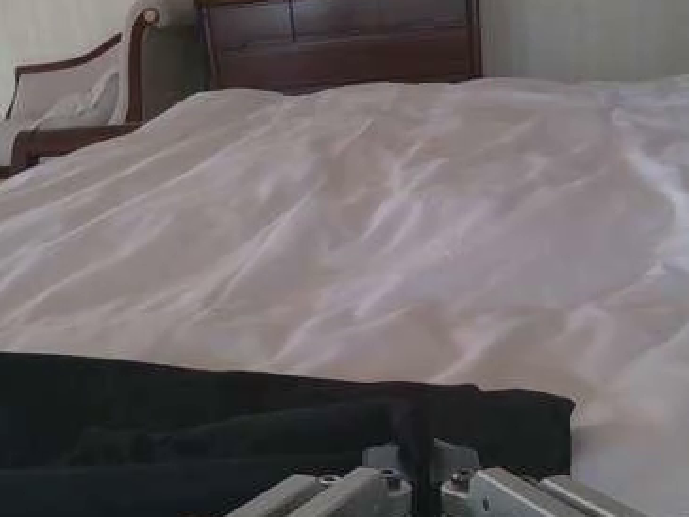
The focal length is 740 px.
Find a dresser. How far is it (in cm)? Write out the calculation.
Pixel: (403, 25)
Opposite edges: (205, 42), (478, 21)
Size in the image = sqrt((478 - 205)^2 + (42 - 21)^2) = 274 px
Physical size ≈ 112.9 cm
Distance = focal length * physical size / size in the image = 740 * 112.9 / 274 = 304.9 cm
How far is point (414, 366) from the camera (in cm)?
44.6
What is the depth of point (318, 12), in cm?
297.8
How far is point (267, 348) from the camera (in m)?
0.476
